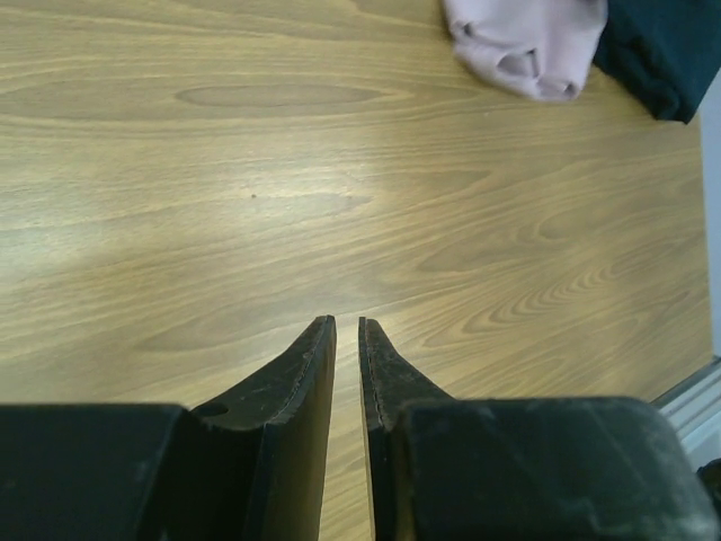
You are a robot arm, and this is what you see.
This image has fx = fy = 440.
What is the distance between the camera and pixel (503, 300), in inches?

About 16.8 inches.

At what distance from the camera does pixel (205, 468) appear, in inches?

About 1.7 inches.

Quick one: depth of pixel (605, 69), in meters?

About 0.491 meters.

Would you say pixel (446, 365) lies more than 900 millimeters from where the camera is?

No.

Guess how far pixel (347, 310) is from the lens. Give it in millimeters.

About 340 millimeters.

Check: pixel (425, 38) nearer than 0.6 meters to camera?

Yes.

